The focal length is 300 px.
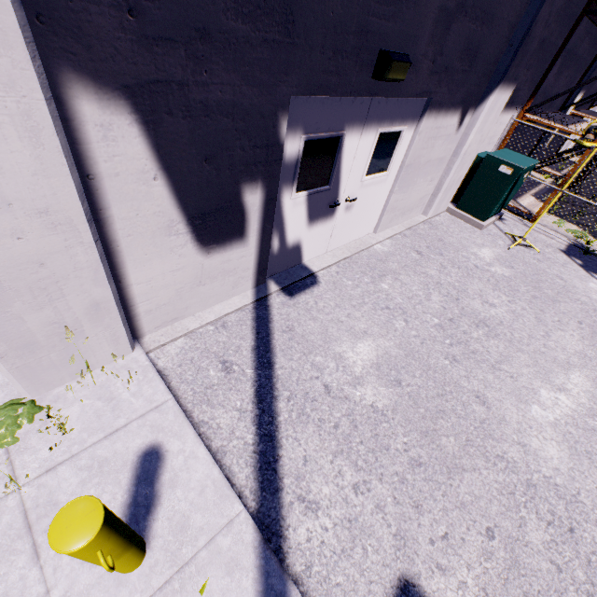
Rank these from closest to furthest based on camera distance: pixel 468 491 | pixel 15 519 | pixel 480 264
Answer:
pixel 15 519, pixel 468 491, pixel 480 264

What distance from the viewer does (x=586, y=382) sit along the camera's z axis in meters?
4.45

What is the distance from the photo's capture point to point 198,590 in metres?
2.12

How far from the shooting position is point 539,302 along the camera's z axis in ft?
18.9

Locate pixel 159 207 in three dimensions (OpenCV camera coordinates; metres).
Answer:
(-1.27, -0.83, 2.74)

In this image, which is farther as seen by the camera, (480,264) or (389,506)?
(480,264)

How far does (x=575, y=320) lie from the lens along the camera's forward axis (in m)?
5.55

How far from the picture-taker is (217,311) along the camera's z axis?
4094 mm

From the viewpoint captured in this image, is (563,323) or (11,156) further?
(563,323)

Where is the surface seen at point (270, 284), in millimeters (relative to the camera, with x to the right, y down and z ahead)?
(-431, -227, 4680)

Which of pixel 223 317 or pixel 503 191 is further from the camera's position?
pixel 503 191

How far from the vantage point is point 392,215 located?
21.0 ft

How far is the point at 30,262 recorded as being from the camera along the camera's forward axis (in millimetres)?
2107

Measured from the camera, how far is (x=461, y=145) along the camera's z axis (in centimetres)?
636

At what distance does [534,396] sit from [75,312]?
552 cm

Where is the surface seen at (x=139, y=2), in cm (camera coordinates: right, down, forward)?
(-98, -182, 184)

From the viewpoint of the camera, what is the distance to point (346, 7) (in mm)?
2785

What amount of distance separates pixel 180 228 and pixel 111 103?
3.81 feet

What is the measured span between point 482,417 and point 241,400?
297cm

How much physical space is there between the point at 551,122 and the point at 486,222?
325cm

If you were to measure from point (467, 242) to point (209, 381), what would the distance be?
6.55 meters

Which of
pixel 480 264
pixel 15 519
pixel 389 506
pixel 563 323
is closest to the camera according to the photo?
pixel 15 519

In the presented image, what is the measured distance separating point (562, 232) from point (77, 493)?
1162 centimetres
